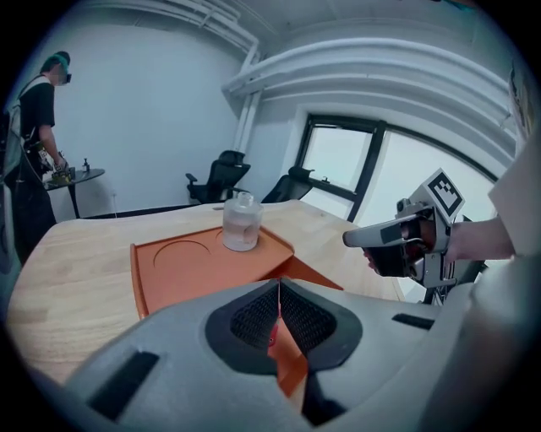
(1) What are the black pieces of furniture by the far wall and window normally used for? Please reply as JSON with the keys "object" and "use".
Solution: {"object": "office chair", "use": "sitting on"}
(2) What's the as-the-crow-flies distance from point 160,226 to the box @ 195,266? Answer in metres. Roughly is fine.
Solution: about 0.3 m
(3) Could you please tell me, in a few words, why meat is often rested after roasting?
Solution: To help it keep its juices
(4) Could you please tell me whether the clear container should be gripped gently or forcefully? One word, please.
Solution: Gently
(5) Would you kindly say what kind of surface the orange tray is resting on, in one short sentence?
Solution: It is resting on a light wood-coloured tabletop.
